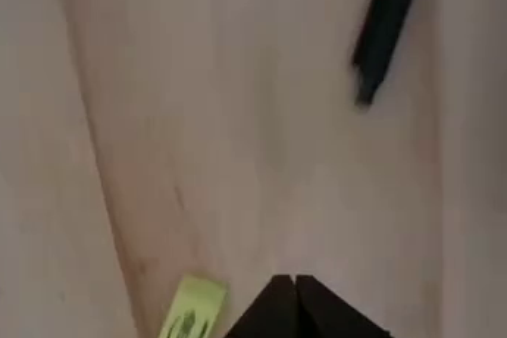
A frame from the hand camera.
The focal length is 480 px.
Determine whether the yellow eraser is positioned to the right of the gripper in the frame. (yes/no)
no
Give the along-axis distance from the fingertip plane to the yellow eraser. Tell me briefly.
Approx. 9.3 cm.
